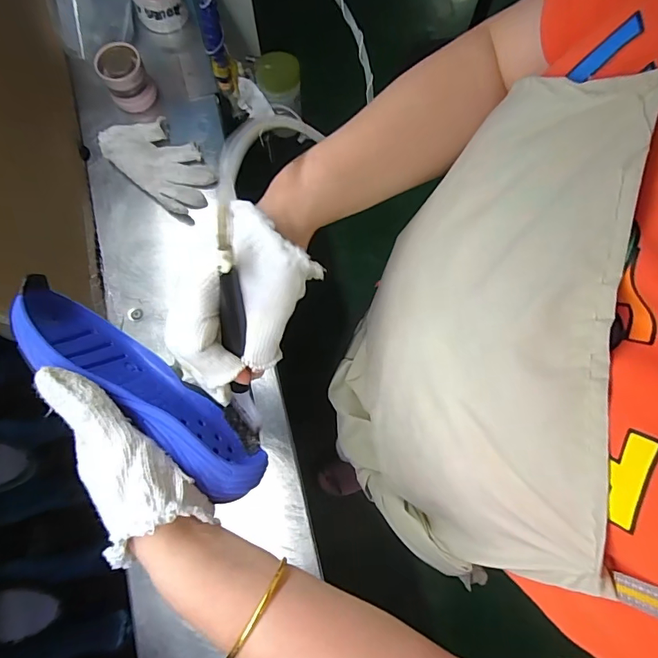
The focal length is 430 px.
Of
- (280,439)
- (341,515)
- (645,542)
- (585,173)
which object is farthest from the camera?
(341,515)

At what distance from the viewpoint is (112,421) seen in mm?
256

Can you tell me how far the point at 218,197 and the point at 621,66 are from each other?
0.559 m

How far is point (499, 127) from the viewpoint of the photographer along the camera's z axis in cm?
23.6

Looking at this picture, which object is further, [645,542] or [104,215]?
[104,215]

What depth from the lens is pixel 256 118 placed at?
764mm

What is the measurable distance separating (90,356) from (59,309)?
0.132 ft

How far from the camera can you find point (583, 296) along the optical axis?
167mm

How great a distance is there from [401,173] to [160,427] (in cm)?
24.1

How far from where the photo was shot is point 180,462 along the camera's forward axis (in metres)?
0.273

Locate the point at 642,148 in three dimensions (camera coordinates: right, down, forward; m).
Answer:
(0.115, -0.066, 0.164)

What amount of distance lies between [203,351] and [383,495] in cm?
22.7

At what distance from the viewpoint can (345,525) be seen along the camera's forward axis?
118.2 cm

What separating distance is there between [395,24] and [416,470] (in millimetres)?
1905

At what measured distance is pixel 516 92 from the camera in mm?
234

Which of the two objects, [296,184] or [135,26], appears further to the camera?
[135,26]

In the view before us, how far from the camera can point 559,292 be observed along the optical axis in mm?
173

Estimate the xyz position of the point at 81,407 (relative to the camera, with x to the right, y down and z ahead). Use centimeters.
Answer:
(-14.5, 4.6, 25.0)

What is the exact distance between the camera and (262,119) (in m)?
0.770

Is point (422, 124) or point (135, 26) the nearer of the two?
point (422, 124)

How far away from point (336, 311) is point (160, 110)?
0.595 metres

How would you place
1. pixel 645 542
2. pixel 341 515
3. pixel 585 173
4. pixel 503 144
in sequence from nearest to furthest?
pixel 645 542
pixel 585 173
pixel 503 144
pixel 341 515

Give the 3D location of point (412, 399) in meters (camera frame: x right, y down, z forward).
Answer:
(0.048, 0.041, 0.252)
